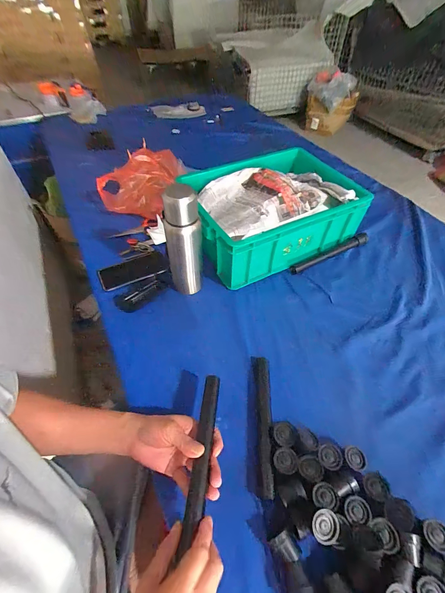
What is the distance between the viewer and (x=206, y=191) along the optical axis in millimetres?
704

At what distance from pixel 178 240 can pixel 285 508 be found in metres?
0.458

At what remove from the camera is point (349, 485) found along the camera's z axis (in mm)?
395

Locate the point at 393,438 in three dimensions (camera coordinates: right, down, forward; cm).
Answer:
(27.9, 23.1, 45.5)

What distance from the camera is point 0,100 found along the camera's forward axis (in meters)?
1.250

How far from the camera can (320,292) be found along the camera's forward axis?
25.46 inches

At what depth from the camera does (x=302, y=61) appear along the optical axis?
2.222 meters

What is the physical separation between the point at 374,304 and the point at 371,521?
40.1 cm

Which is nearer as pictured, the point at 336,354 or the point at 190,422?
the point at 190,422

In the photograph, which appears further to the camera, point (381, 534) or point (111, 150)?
point (111, 150)

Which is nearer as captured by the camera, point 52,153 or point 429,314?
point 429,314

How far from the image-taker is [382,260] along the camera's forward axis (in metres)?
0.705

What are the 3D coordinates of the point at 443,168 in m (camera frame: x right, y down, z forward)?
(1.627, -0.947, 2.060)

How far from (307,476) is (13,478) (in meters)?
0.364

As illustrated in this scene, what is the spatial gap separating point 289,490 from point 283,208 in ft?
1.760

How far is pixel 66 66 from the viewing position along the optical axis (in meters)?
2.031

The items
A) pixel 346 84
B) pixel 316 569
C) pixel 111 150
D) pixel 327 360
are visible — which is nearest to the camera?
pixel 316 569

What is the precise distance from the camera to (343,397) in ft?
1.642

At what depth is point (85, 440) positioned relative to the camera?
0.410 metres

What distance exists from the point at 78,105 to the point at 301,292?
1.267m

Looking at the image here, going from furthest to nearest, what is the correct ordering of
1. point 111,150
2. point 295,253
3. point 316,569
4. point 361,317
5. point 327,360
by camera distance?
1. point 111,150
2. point 295,253
3. point 361,317
4. point 327,360
5. point 316,569

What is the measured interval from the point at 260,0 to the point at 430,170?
5.853ft

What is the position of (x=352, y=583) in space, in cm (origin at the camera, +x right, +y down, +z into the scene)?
(15.6, 34.3, 33.4)
